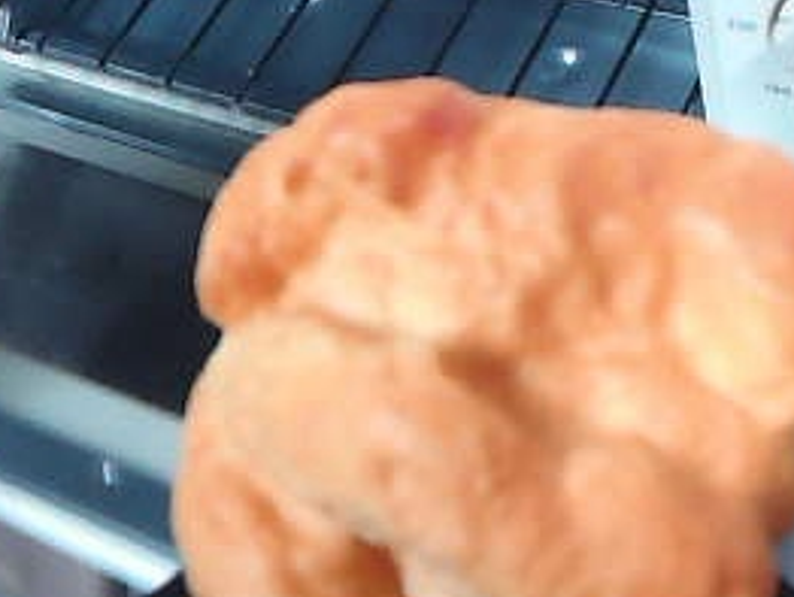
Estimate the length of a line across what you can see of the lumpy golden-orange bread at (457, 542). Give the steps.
True span ≈ 4.2 cm
Opposite edges: (173, 513), (773, 575)
Span in the image = √((773 - 173)² + (575 - 513)²) = 603 px
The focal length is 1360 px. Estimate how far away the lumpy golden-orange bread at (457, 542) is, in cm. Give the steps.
Depth = focal length · true span / span in the image = 1360 · 4.2 / 603 = 9.5 cm
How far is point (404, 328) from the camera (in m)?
0.092
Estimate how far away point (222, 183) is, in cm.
40.8
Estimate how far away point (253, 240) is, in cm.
9.8
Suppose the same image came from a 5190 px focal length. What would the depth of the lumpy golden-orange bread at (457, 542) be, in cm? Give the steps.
Depth = focal length · true span / span in the image = 5190 · 4.2 / 603 = 36.1 cm
